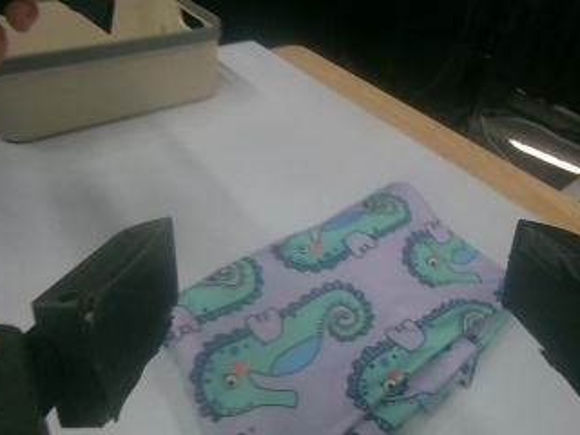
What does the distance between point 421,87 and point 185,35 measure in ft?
4.183

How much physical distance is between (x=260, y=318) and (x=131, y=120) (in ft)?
1.030

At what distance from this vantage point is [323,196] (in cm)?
37.9

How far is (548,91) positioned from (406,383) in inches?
85.02

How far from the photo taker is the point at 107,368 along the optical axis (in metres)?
0.061

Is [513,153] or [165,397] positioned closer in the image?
[165,397]

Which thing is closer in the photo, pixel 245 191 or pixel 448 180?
pixel 245 191

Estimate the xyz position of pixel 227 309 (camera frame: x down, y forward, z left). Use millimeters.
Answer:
(58, 250, 39)

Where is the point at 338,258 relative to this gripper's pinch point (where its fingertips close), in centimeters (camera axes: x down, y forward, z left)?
(2.3, 17.0, -2.3)

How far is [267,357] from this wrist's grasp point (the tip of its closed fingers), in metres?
0.148

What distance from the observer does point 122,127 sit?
17.43 inches

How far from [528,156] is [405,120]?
135.0cm

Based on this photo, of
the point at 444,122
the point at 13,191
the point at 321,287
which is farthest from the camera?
the point at 444,122

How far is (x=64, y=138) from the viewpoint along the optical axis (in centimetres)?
42.2

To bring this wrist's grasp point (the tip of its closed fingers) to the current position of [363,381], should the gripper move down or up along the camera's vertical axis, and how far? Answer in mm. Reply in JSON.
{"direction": "down", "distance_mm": 87}

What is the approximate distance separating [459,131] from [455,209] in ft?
4.884

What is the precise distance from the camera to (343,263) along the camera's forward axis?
0.912 feet

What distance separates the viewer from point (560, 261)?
0.073 meters

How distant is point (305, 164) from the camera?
0.417 m

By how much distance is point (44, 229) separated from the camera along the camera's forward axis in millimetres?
329

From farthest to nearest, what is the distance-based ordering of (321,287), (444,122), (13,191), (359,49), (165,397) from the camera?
(444,122), (359,49), (13,191), (321,287), (165,397)

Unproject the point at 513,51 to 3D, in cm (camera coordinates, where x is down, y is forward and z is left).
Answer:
(-68.0, 157.8, -91.8)

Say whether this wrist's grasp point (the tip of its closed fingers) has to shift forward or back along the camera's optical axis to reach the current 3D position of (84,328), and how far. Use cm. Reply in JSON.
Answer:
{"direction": "back", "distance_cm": 5.6}

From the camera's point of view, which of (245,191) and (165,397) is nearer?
(165,397)

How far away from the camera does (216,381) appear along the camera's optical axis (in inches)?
8.56

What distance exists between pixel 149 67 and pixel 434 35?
1.247 m

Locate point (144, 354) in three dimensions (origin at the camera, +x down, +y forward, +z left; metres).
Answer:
(0.025, 0.074, 0.027)
